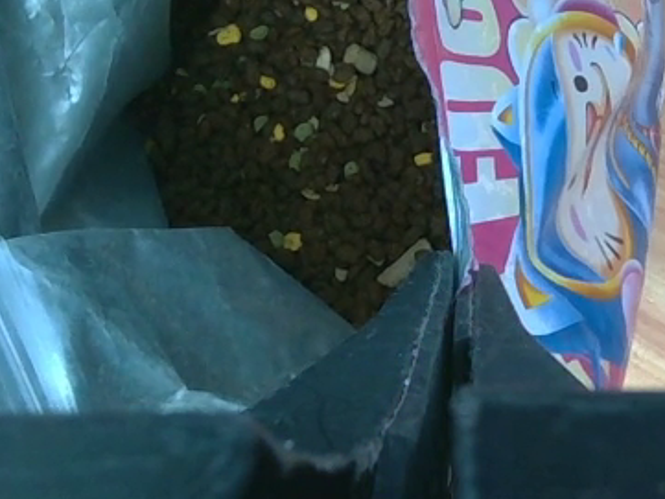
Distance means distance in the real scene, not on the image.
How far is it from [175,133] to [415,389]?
37.4cm

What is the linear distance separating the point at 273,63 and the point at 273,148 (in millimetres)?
45

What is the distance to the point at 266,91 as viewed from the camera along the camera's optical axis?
0.428 metres

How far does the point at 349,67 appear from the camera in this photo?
414 mm

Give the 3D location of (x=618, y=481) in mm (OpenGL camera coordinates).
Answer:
(11, -9, -31)

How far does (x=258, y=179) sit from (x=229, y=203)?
0.020m

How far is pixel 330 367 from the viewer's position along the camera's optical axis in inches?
3.77

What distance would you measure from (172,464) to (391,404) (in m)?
0.050

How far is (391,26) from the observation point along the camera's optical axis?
0.406 meters

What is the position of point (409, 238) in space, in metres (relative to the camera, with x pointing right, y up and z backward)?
(0.041, 0.006, -0.406)

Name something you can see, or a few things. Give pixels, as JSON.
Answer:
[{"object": "bag", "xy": [548, 111]}]

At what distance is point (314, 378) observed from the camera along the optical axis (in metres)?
0.093

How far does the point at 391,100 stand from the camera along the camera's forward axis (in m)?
0.407

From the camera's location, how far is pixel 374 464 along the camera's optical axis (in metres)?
0.061

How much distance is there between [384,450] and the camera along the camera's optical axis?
0.068m
